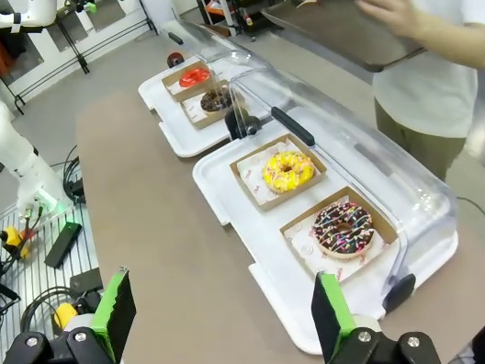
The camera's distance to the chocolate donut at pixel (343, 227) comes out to four hundred seventy-nine millimetres.
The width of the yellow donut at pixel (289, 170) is ninety-two millimetres.
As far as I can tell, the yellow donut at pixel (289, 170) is six hundred nine millimetres from the camera.
